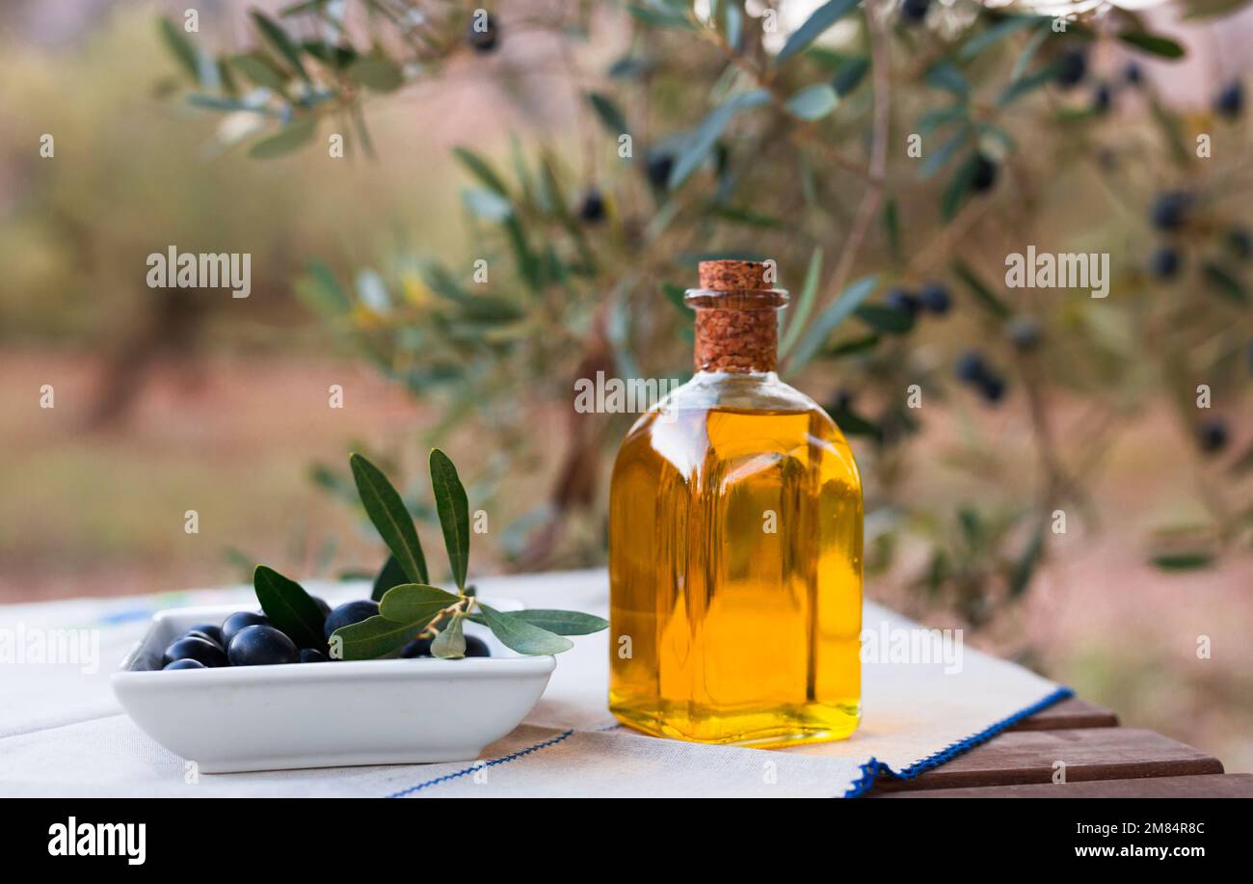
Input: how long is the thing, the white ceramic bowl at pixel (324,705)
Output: 13.4 cm
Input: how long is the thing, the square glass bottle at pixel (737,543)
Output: 16.7 cm
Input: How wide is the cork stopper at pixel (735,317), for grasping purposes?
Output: 3.2 cm
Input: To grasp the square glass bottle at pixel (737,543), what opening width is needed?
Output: 8.7 cm
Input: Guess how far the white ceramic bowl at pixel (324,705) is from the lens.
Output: 59.3 cm
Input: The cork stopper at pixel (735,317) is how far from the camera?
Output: 65.0 cm
